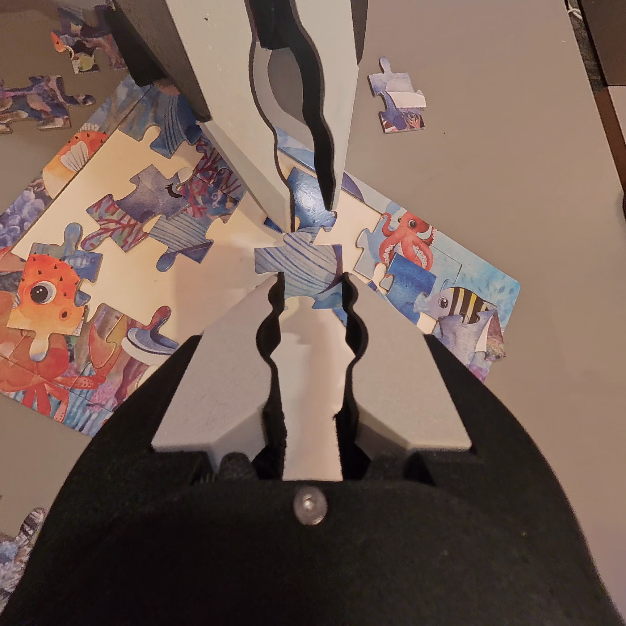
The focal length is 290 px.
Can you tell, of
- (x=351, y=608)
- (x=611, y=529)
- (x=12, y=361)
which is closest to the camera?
(x=351, y=608)

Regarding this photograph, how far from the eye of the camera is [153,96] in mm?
181

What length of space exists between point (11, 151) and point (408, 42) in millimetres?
282

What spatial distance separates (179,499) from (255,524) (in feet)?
0.046

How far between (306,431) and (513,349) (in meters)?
0.158

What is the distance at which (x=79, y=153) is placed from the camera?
0.556 ft

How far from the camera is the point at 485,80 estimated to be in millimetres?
233

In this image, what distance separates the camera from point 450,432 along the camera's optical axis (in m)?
0.066

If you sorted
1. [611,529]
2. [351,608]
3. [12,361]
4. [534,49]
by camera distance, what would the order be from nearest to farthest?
[351,608] → [12,361] → [611,529] → [534,49]

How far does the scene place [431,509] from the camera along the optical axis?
0.050 metres

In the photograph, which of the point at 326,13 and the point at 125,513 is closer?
the point at 125,513

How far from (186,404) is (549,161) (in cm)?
31.5

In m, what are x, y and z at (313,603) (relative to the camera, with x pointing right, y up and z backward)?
(0.000, -0.039, -0.041)

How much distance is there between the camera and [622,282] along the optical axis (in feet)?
0.770

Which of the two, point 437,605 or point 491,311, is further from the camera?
point 491,311

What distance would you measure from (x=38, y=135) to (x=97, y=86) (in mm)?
46

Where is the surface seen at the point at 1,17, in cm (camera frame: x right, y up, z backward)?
(-18.7, 17.8, -17.0)

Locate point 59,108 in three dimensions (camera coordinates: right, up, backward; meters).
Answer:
(-0.151, 0.122, -0.170)

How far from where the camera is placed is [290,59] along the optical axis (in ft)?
0.439

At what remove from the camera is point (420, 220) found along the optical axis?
0.683 feet

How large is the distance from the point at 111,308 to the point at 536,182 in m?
0.318

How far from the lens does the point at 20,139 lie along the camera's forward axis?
165 mm

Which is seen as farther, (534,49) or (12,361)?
(534,49)
